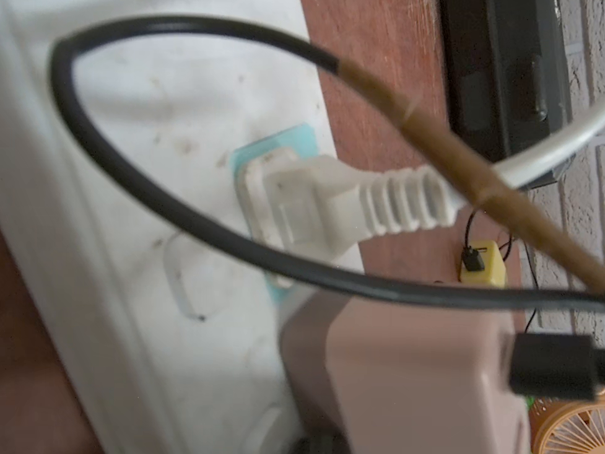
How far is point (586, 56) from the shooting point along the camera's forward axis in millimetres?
560

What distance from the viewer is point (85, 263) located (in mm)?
68

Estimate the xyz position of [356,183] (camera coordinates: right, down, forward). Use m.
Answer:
(0.011, -0.008, 0.085)

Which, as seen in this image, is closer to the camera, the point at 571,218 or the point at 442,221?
the point at 442,221

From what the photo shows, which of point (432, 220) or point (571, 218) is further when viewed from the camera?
point (571, 218)

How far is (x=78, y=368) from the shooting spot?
3.13 inches

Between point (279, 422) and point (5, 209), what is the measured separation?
0.215ft

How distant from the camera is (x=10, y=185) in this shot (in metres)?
0.068

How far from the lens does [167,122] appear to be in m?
0.076

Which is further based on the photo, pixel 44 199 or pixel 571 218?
pixel 571 218

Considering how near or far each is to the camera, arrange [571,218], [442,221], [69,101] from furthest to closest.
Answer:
[571,218] > [442,221] > [69,101]

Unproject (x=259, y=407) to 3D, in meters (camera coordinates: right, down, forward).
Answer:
(-0.009, 0.037, 0.092)

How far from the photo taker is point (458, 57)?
32.3 cm

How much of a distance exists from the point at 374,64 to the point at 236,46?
0.127 metres

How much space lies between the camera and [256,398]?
0.300 ft

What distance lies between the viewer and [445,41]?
0.326 metres

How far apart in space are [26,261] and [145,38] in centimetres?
4.1

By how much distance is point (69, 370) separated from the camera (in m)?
0.081

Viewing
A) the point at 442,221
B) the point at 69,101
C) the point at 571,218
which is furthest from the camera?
the point at 571,218

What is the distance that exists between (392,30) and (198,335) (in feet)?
0.631

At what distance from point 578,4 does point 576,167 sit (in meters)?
0.215

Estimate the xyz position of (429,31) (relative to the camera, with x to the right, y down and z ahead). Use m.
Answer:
(0.086, -0.123, 0.271)
